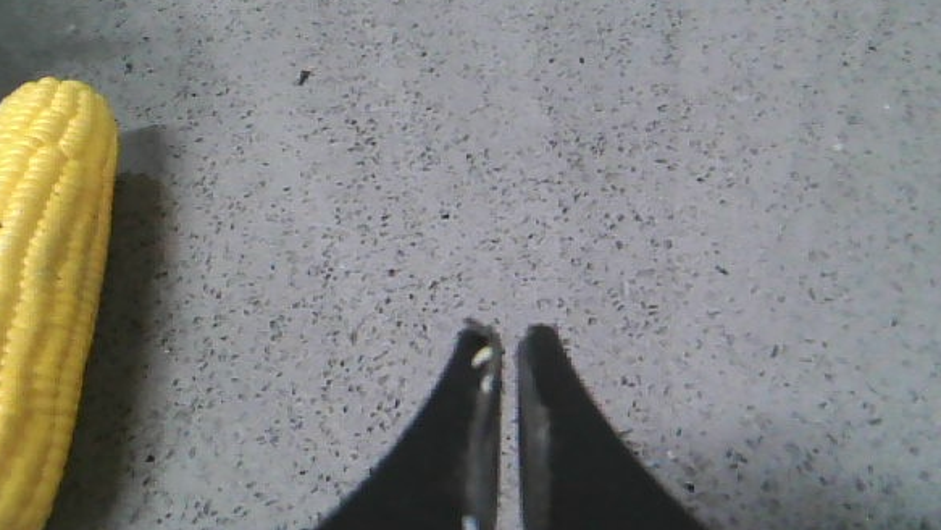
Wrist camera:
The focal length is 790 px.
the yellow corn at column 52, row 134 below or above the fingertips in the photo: Above
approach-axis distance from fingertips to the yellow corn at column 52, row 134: 5.7 in
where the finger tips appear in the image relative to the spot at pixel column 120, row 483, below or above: Above
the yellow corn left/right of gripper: Left
